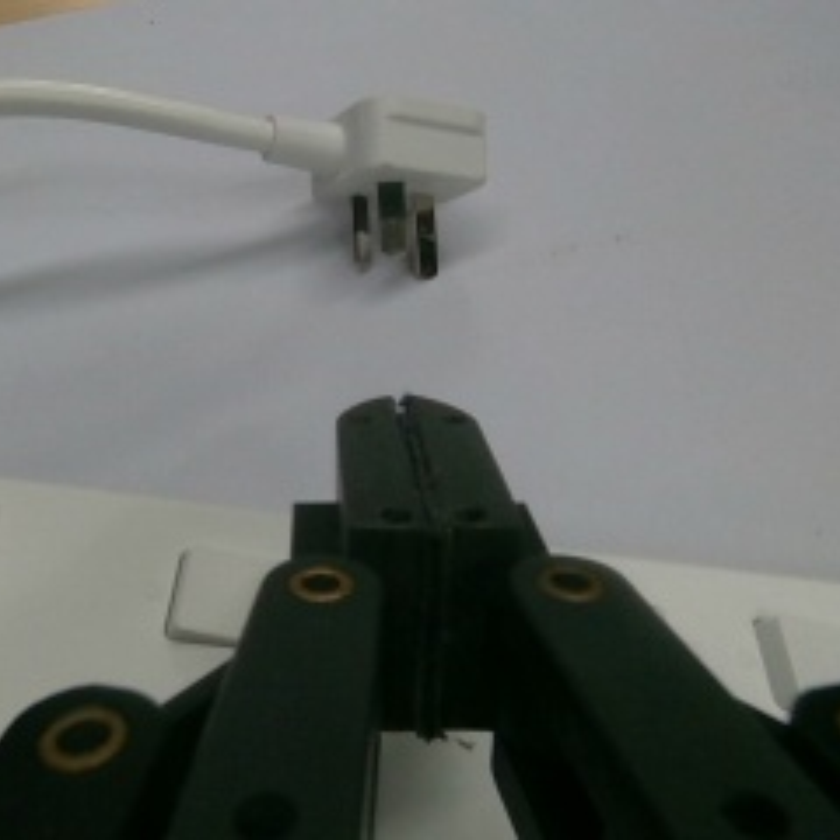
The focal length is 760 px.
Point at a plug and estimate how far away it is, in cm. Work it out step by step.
Pixel: (397, 155)
Opposite edges: (358, 267), (386, 98)
Size in pixels = sqrt((386 - 358)^2 + (267 - 98)^2) = 171 px
Real size ≈ 4.0 cm
Depth = focal length * real size / size in pixels = 760 * 4.0 / 171 = 17.8 cm
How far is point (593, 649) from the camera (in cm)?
6.2
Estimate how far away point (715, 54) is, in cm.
28.5
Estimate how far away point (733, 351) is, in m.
0.189
